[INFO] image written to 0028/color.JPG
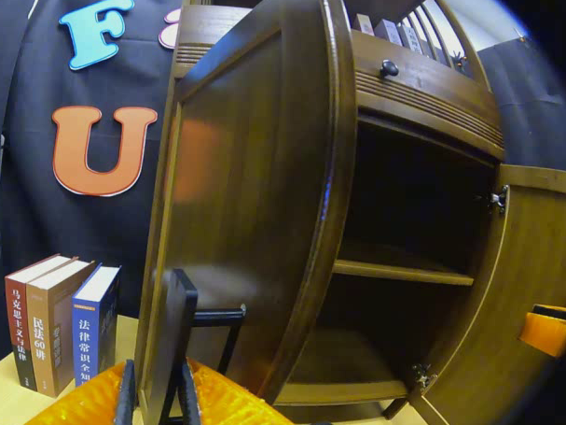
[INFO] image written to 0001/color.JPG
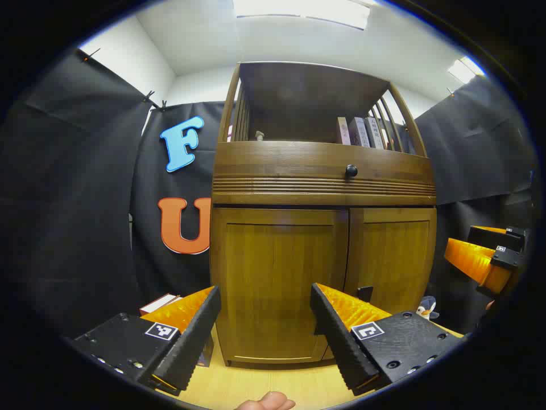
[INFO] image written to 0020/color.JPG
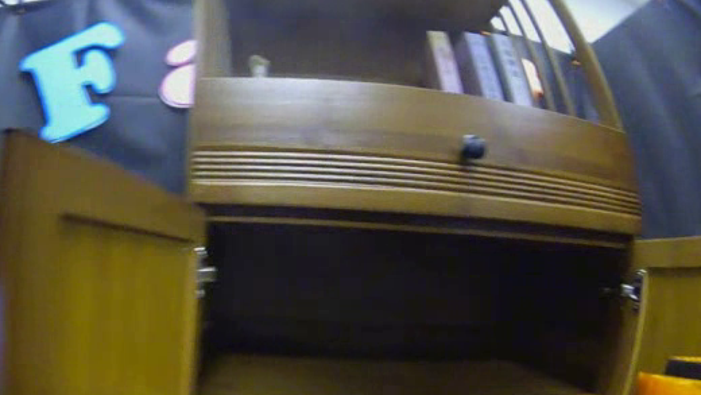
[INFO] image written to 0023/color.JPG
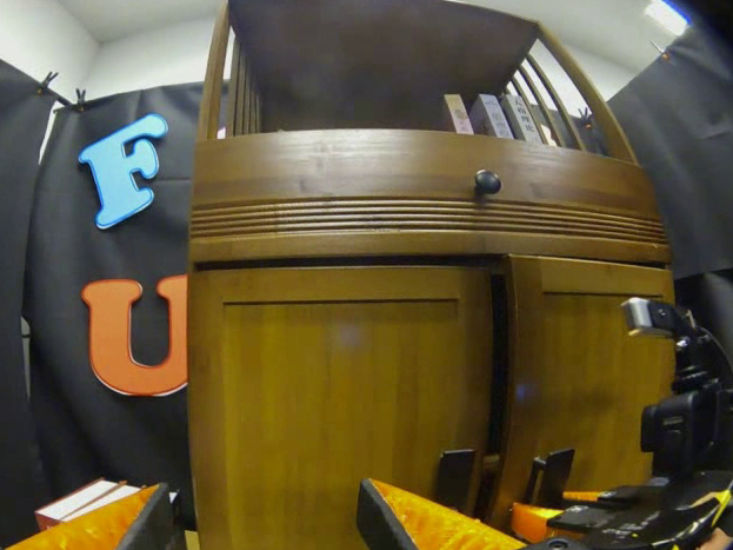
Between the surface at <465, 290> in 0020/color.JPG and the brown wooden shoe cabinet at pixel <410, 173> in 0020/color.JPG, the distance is 48 cm.
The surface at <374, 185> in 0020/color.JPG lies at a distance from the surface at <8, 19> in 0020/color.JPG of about 109 cm.
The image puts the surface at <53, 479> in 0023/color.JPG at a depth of 52 cm.
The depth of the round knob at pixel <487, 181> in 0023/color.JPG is 34 cm.
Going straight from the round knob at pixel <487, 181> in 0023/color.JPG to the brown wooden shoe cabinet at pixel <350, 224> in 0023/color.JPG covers 14 cm.
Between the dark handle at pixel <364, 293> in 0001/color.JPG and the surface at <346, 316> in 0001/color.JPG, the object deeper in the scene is the dark handle at pixel <364, 293> in 0001/color.JPG.
